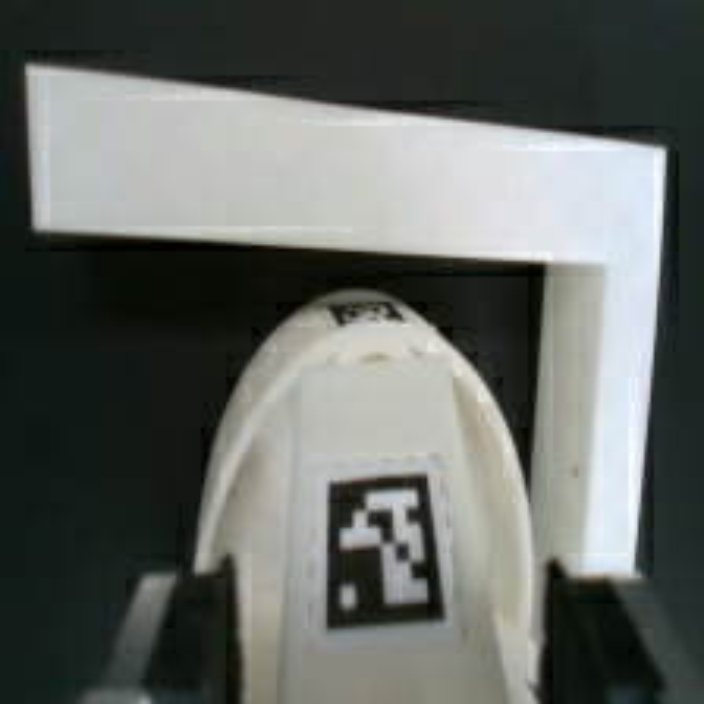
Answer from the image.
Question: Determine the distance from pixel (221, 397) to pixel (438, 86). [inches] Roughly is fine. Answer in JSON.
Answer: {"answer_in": 3}

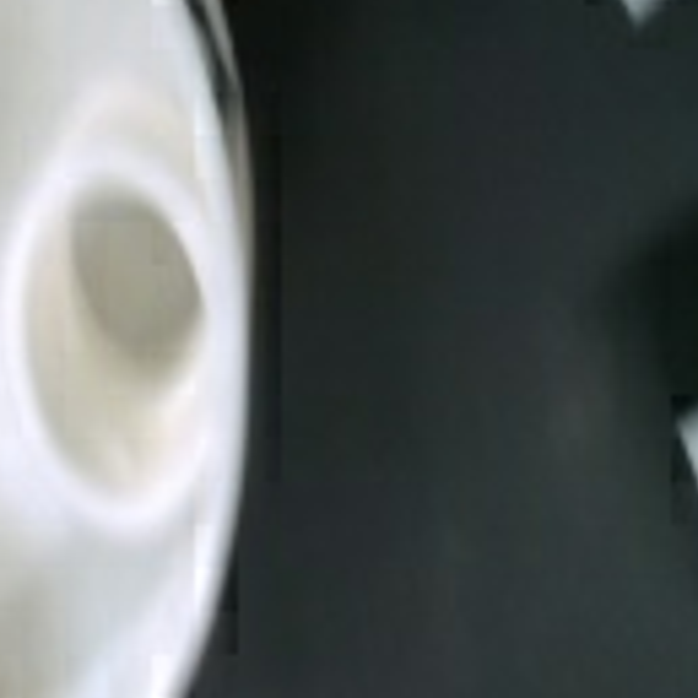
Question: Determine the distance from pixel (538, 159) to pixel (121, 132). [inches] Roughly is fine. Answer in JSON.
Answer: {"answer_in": 3}

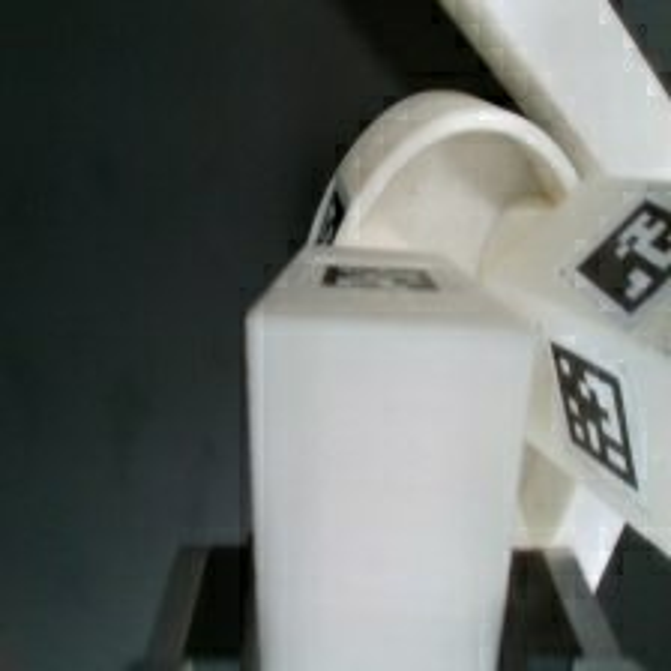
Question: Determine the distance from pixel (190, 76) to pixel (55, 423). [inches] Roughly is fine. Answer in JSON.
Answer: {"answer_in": 3}

